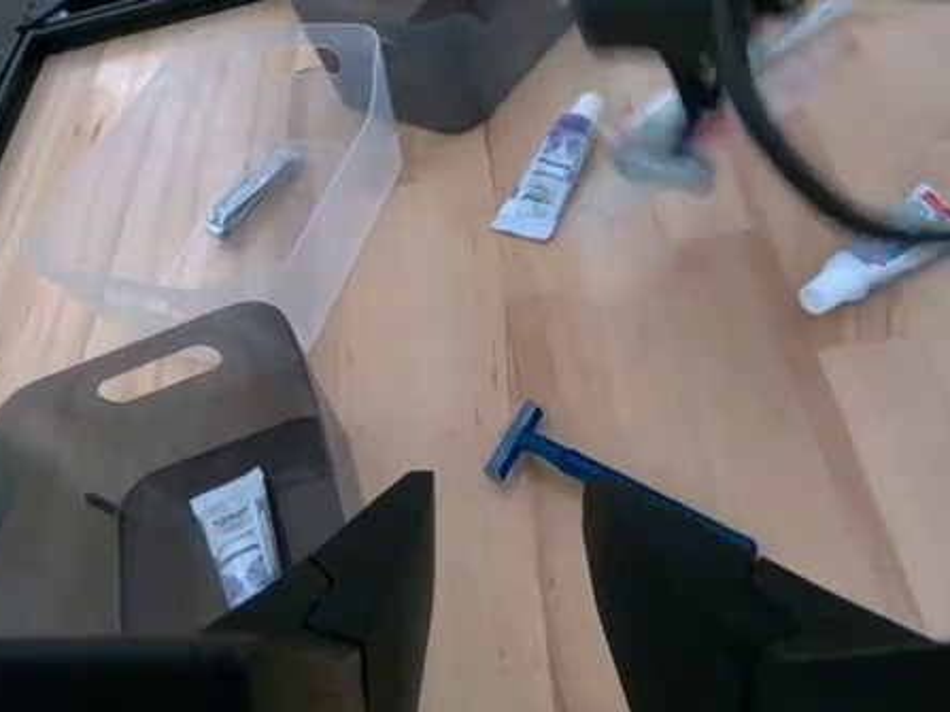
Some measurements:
Compared with the jaws, is the white toothpaste tube near <532, 211> on the left or the right? Answer in a sentence. -> Measured against the claw, the white toothpaste tube near <532, 211> lies right.
What lateral correction lines the TCP up with the white cap near <838, 285>? Answer in a sentence. -> To line the gripper up with the white cap near <838, 285>, it needs to move 16.6 centimeters right.
Along the direction of approach, how far does the white toothpaste tube near <532, 211> lie ahead of the tips? Answer in a sentence. -> Depth-wise, along the approach, the white toothpaste tube near <532, 211> lies in front of the fingers by 30.2 centimeters.
